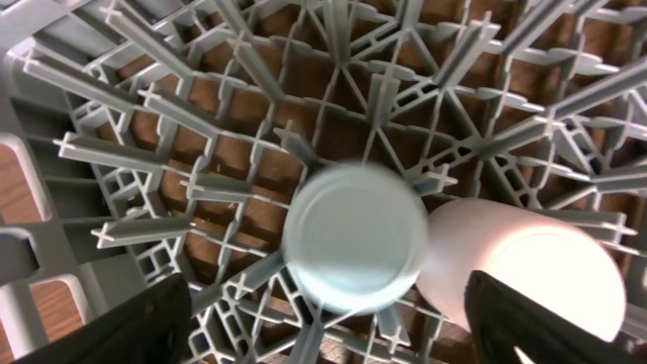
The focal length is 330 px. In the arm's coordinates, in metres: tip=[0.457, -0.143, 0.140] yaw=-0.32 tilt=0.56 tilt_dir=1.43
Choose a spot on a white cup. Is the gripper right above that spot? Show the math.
White cup: at (526, 273)
Where the gripper would land: (331, 278)
Offset right in the picture ~ 0.073 m
Offset up in the picture ~ 0.004 m
Picture right, in the arm's axes = (cos(yaw), sin(yaw)) = (cos(-0.32), sin(-0.32)) = (0.949, -0.315)
Picture up, in the arm's axes = (-sin(yaw), cos(yaw)) = (0.315, 0.949)
Move = offset right * picture right + offset up * picture up = 0.073 * (0.949, -0.315) + 0.004 * (0.315, 0.949) = (0.071, -0.019) m
Goal = tip + move = (0.457, -0.143) + (0.071, -0.019) = (0.528, -0.162) m
Distance to move = sqrt(0.071**2 + (-0.019)**2) = 0.073 m
Lined up (within 0.02 m)? 0.073 >= 0.02, so no
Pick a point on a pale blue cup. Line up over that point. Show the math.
Pale blue cup: at (354, 238)
Where the gripper would land: (331, 278)
Offset right in the picture ~ 0.009 m
Offset up in the picture ~ 0.017 m
Picture right, in the arm's axes = (cos(yaw), sin(yaw)) = (cos(-0.32), sin(-0.32)) = (0.949, -0.315)
Picture up, in the arm's axes = (-sin(yaw), cos(yaw)) = (0.315, 0.949)
Move = offset right * picture right + offset up * picture up = 0.009 * (0.949, -0.315) + 0.017 * (0.315, 0.949) = (0.014, 0.013) m
Goal = tip + move = (0.457, -0.143) + (0.014, 0.013) = (0.471, -0.130) m
Distance to move = sqrt(0.014**2 + 0.013**2) = 0.019 m
Already lined up (within 0.02 m)? 0.019 < 0.02, so yes
